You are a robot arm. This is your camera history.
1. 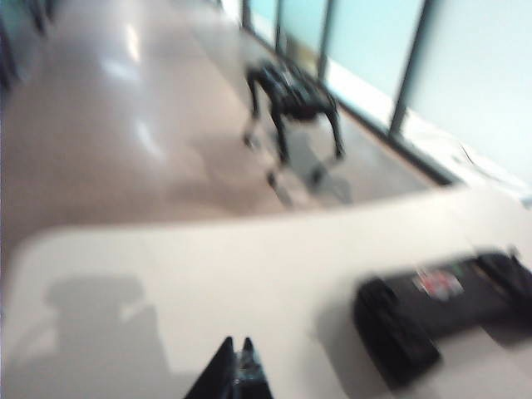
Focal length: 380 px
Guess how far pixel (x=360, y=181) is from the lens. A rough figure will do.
7 ft
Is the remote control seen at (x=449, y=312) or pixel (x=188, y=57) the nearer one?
the remote control seen at (x=449, y=312)
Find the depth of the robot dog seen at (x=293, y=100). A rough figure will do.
6 ft
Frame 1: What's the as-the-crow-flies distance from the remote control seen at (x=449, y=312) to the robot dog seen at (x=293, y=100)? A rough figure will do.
5 ft
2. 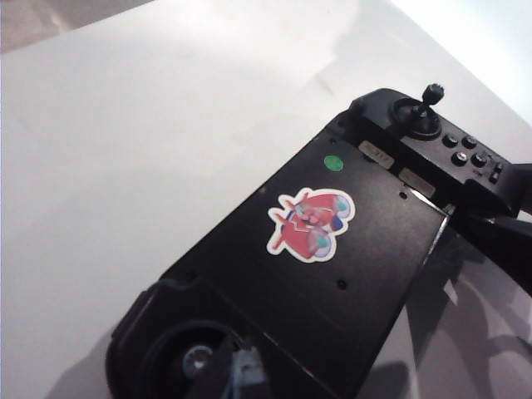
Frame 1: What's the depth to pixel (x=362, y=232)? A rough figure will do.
2 ft
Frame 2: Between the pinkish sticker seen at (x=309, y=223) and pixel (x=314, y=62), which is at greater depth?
pixel (x=314, y=62)
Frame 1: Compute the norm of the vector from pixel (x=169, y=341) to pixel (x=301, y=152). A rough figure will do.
7 ft
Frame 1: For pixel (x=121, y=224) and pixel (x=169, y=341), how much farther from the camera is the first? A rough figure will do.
4 ft
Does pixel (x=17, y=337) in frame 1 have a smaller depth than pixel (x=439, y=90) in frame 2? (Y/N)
N
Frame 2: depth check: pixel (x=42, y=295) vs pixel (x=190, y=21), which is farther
pixel (x=190, y=21)
